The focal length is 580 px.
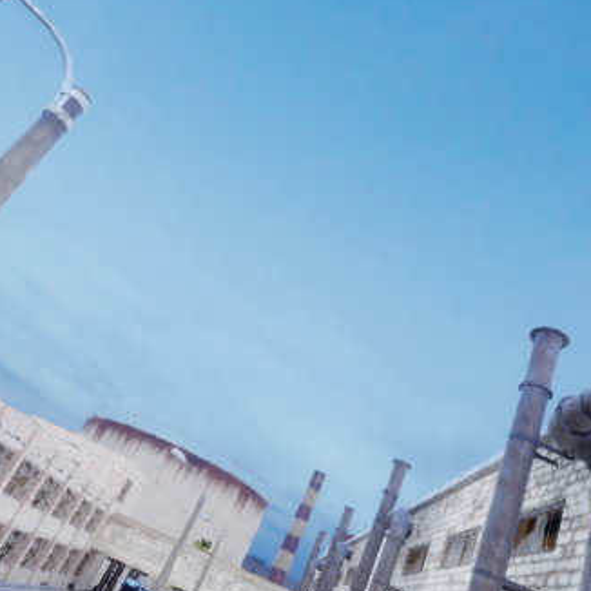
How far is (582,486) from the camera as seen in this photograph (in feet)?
33.7

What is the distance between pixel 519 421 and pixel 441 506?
8956 millimetres

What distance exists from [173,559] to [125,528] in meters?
31.0

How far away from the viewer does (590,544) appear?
6850 millimetres

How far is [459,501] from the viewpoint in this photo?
57.3 ft

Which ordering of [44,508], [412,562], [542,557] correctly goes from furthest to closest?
[44,508], [412,562], [542,557]

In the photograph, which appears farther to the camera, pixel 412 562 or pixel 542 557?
pixel 412 562

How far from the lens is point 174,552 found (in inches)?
1024

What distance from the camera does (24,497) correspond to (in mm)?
35474

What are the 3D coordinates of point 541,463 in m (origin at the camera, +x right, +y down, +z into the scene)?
(5.66, 3.89, 12.63)

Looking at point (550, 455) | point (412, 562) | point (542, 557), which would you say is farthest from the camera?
point (412, 562)

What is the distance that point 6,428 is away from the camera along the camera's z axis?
3011cm

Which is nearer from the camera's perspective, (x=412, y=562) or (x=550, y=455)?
(x=550, y=455)

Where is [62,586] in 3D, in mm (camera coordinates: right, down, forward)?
(-19157, 24551, 49036)

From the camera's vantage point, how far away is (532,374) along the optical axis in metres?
12.2

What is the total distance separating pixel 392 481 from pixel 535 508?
41.6 ft

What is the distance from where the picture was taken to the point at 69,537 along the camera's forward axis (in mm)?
46062

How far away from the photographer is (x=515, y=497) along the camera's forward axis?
1074 centimetres

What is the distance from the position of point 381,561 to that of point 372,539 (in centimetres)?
410

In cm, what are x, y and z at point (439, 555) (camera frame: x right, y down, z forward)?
(448, 805, 1705)

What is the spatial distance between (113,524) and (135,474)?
4.88 metres

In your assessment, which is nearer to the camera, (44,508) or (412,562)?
(412,562)

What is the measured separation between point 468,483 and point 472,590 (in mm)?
7361
